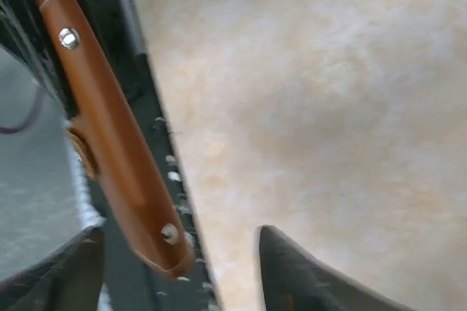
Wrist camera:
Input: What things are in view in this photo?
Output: A long brown handle-like object, a dark strip, a mottled surface, a grey area and dark gripper fingertips.
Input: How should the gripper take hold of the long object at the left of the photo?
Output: It should close its fingers across the narrow width of the object and grip it firmly before lifting.
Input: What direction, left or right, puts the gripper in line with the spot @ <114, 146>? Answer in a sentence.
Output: With the gripper as reference, the spot @ <114, 146> sits to the left.
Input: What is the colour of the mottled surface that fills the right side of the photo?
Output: The mottled surface is cream with light tan patches.
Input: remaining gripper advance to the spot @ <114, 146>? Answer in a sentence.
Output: To be level with the spot @ <114, 146>, the gripper must still advance 0.7 in.
